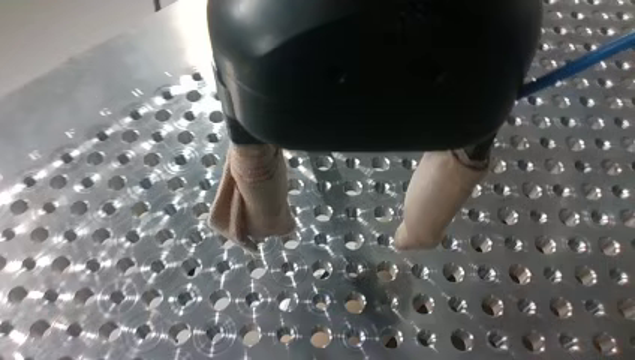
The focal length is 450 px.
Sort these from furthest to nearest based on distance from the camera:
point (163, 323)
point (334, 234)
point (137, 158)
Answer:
point (137, 158) → point (334, 234) → point (163, 323)

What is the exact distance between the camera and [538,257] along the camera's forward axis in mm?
201

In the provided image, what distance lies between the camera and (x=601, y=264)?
0.199 meters

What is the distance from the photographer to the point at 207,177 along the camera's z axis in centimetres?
22.3

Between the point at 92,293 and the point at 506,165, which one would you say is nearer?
the point at 92,293

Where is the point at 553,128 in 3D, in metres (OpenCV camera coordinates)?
(0.120, -0.034, 0.238)

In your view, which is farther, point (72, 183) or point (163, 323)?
point (72, 183)

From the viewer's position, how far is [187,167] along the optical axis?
0.225 meters

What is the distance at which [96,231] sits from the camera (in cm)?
20.7

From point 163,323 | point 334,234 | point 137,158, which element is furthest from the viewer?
point 137,158

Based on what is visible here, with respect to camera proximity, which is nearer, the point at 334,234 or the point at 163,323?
the point at 163,323

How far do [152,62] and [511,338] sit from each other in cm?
23.2

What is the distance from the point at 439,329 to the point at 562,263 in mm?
64

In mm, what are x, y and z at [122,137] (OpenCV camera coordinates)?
(-103, -29, 235)

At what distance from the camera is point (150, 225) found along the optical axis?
0.209 m

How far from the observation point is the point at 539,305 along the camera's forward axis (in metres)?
0.190

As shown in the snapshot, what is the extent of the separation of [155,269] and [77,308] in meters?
0.034

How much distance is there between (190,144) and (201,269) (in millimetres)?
69

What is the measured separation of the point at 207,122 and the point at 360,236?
0.334 feet

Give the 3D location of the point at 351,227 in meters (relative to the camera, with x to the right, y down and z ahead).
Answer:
(0.013, 0.015, 0.209)

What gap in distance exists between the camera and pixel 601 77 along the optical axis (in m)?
0.257

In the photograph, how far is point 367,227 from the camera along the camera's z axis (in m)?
0.209

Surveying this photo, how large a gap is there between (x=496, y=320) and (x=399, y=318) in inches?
1.56
